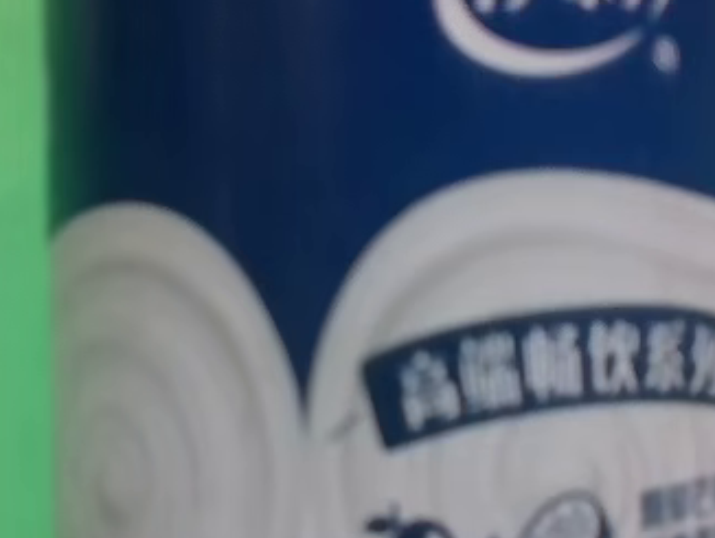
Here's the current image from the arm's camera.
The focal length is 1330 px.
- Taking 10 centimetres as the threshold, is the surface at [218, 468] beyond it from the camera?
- No.
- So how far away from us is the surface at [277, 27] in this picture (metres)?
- It's roughly 0.080 metres from the lens.
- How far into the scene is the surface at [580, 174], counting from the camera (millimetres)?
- The surface at [580, 174] sits about 83 millimetres away.
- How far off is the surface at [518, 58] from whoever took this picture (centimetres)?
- 8.1 centimetres.
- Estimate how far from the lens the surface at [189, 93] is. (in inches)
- It's about 3.2 inches away.
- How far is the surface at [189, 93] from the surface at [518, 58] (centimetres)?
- roughly 2.0 centimetres
